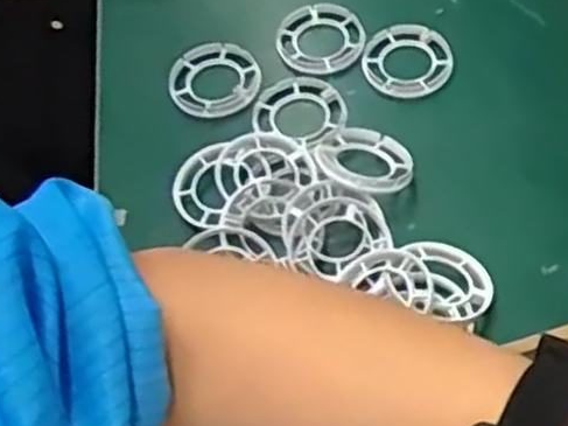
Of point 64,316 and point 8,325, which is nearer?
point 8,325

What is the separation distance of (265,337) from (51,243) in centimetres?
7.2

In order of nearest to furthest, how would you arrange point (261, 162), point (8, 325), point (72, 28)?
point (8, 325)
point (261, 162)
point (72, 28)

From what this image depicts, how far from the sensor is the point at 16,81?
2.546 ft

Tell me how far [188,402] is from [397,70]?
0.283m

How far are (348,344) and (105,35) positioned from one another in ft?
1.142

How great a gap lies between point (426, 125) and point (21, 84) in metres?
0.411

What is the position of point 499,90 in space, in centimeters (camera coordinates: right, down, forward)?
(12.7, -7.3, 50.7)

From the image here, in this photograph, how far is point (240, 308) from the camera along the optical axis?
0.298 metres

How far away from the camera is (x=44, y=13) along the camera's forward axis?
0.801 meters

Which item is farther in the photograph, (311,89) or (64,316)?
(311,89)

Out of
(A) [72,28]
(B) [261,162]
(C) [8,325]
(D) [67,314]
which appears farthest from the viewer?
(A) [72,28]

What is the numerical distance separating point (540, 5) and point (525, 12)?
0.010 metres

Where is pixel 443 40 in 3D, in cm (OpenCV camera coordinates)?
(9.5, -10.3, 51.5)

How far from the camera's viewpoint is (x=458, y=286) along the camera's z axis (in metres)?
0.417

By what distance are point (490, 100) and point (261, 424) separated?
0.289m

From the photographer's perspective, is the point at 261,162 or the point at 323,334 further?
the point at 261,162

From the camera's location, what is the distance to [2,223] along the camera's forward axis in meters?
0.249

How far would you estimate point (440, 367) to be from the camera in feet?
0.896

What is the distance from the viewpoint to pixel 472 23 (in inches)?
20.85

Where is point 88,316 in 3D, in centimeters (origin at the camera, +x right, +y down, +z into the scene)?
(-5.7, 3.1, 26.9)

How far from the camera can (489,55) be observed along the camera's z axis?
51.7 cm

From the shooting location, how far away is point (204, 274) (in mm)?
315
